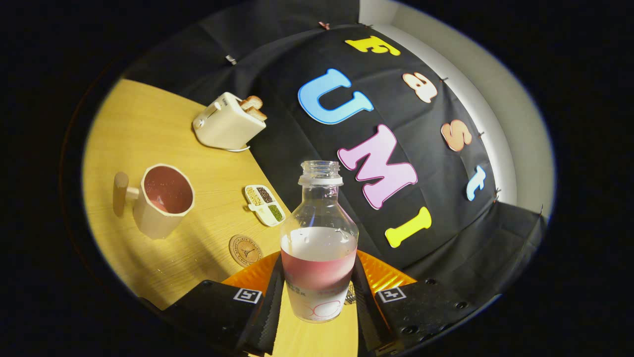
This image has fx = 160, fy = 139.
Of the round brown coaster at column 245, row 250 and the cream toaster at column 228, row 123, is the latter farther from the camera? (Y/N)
Y
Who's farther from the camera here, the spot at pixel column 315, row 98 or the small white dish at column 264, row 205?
the spot at pixel column 315, row 98
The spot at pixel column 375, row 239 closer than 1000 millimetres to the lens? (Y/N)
Y
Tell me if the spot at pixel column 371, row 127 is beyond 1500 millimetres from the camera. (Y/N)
N
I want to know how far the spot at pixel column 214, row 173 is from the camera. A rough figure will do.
382 millimetres
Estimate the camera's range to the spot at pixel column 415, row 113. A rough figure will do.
647 millimetres
